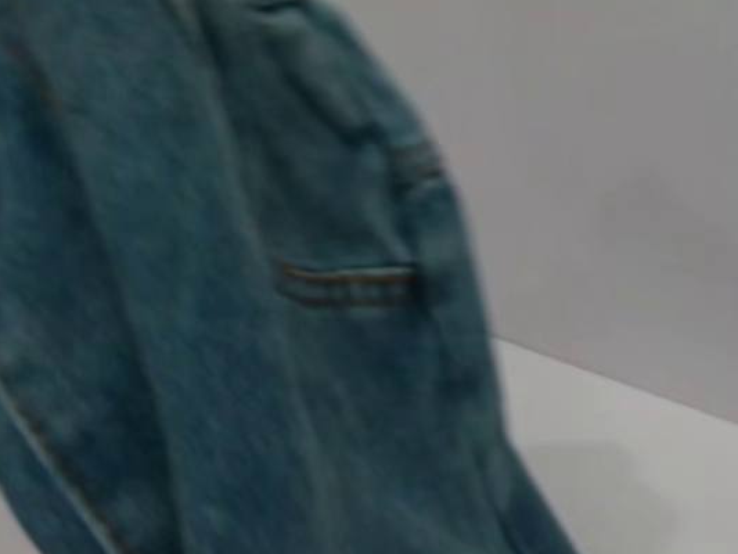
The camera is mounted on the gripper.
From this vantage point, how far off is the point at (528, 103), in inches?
15.3 inches
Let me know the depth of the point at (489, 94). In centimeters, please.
40.6 centimeters
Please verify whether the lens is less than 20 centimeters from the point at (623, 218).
no
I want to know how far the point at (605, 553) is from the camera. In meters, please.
0.310 meters
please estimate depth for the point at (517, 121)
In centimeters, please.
39.9 centimeters
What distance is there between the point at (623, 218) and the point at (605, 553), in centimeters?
14.6 centimeters
